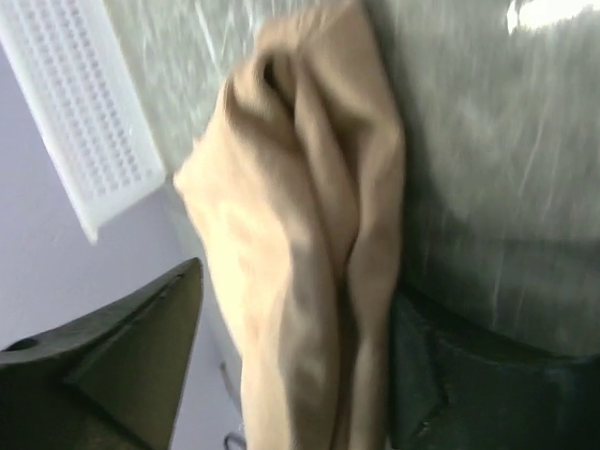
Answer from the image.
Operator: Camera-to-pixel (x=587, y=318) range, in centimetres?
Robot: 8.3
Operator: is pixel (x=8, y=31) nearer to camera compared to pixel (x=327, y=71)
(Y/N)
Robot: N
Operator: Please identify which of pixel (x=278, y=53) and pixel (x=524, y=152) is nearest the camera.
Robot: pixel (x=524, y=152)
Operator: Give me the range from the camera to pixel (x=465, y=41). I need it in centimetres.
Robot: 8.4
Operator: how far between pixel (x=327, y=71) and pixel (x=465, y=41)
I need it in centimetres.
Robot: 3.5
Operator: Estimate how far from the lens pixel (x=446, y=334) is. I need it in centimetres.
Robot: 8.4
